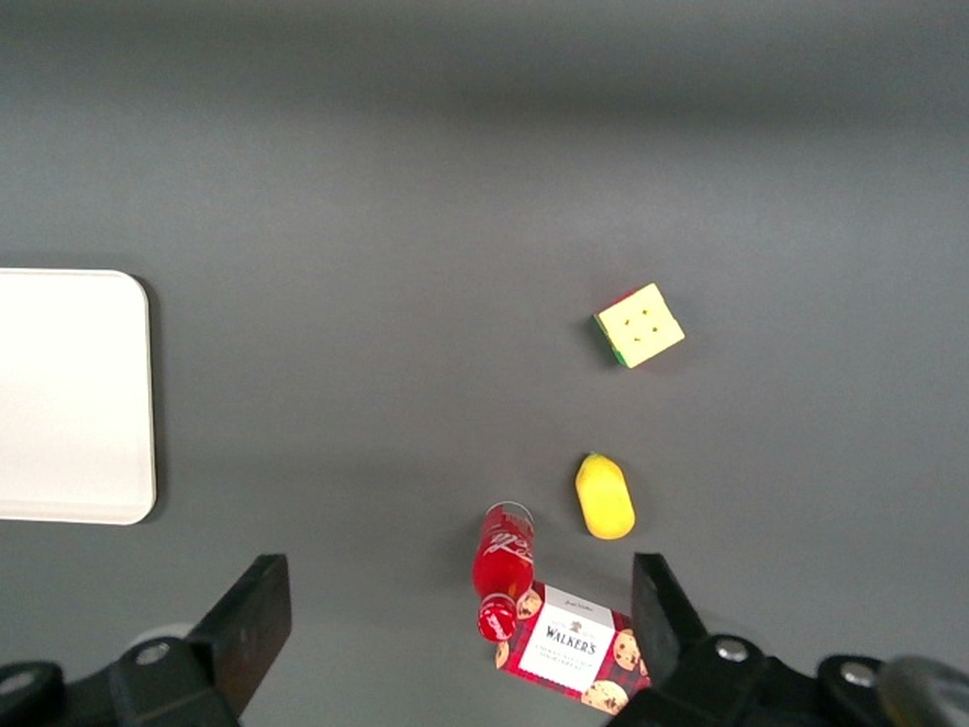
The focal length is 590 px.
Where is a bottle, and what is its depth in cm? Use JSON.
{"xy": [503, 571], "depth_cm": 45.9}
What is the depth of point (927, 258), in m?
0.55
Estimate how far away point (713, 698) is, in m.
0.08
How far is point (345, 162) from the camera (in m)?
0.57
